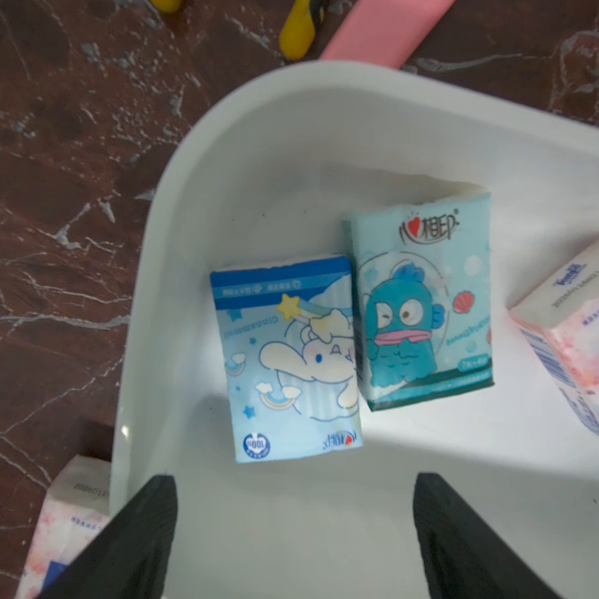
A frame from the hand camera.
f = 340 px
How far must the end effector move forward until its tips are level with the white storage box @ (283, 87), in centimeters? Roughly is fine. 3
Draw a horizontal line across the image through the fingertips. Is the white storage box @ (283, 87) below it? No.
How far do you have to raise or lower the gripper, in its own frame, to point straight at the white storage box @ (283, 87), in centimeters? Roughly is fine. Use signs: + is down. -9
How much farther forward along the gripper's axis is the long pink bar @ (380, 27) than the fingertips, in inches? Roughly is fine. 4
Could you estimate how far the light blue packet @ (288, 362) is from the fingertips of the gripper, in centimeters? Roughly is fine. 4
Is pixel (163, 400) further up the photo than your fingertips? Yes.
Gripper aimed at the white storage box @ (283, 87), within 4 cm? No.
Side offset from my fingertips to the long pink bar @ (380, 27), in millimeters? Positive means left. -33
